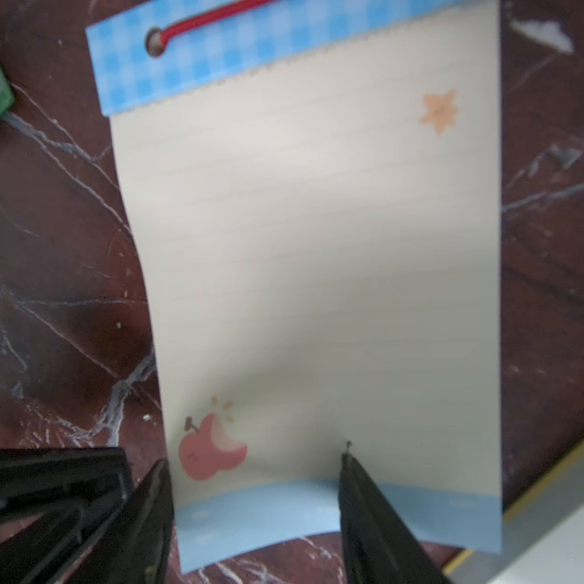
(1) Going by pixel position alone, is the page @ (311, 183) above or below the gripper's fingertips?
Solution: Above
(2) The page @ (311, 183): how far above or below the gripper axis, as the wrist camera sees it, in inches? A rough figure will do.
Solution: Up: 3 in
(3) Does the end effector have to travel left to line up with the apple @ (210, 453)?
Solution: Yep
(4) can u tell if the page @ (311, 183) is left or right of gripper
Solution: Right
